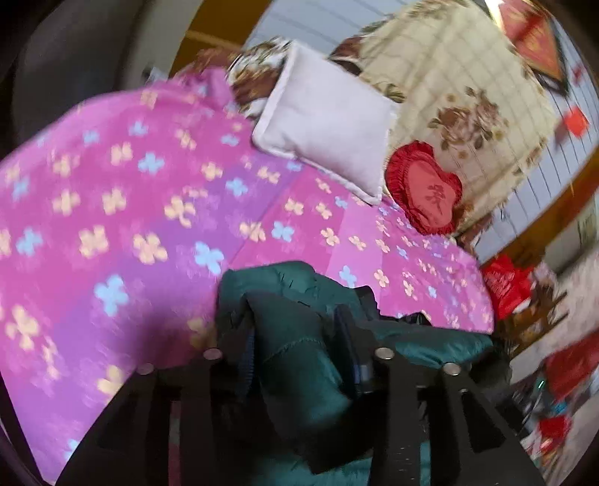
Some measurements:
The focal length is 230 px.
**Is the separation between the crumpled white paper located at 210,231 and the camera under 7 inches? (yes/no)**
I can't see the crumpled white paper here.

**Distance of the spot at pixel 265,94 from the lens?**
About 21.6 inches from the camera.

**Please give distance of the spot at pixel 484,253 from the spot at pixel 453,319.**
Just about 37.9 inches.

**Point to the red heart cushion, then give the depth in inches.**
427,190, 31.6 inches

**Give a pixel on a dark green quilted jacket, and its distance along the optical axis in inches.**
300,359, 3.7 inches

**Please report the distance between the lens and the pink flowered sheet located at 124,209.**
Maybe 8.7 inches.

